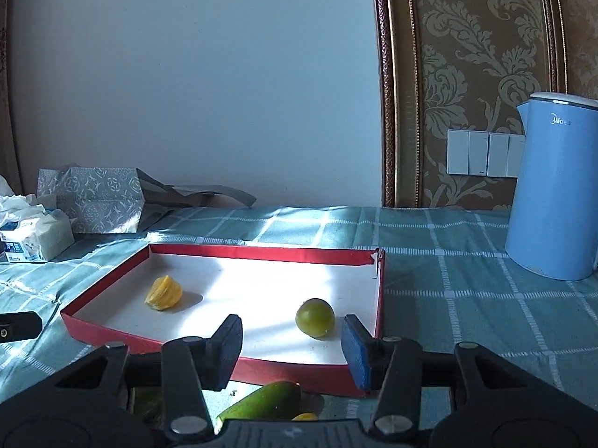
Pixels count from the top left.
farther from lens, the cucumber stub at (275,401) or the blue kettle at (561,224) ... the blue kettle
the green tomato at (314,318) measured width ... 3.3 centimeters
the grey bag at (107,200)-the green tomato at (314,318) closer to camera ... the green tomato
